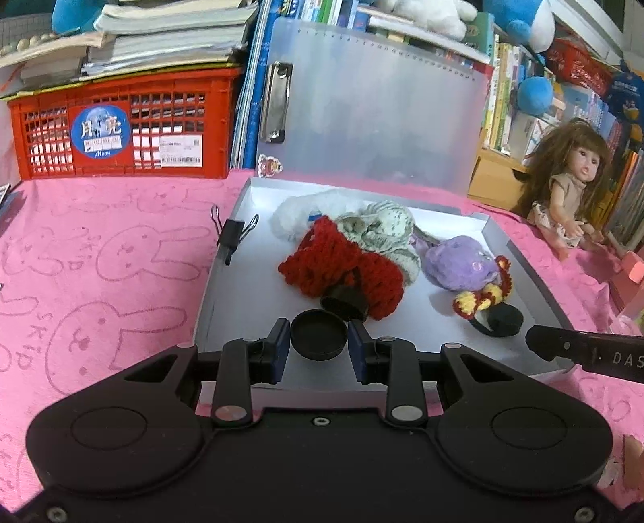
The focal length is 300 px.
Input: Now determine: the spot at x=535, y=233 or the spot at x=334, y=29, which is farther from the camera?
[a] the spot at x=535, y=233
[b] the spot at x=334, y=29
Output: [a] the spot at x=535, y=233
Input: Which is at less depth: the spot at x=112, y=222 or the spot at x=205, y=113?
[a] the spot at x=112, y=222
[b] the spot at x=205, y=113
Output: [a] the spot at x=112, y=222
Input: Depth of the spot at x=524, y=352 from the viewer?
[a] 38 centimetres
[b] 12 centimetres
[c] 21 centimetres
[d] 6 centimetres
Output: [c] 21 centimetres
